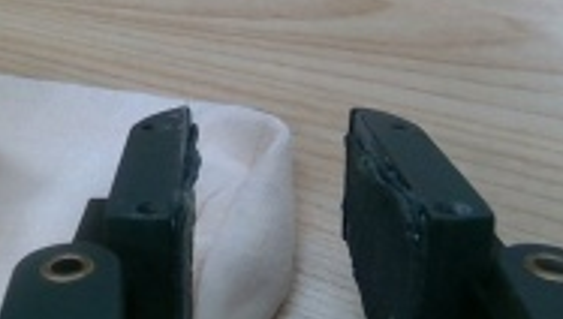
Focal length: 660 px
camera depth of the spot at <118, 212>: 7.2 cm.
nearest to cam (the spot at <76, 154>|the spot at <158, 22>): The spot at <76, 154>.
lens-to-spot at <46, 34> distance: 17.8 cm.
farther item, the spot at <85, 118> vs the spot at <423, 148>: The spot at <85, 118>.
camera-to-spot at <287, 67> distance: 16.1 cm.
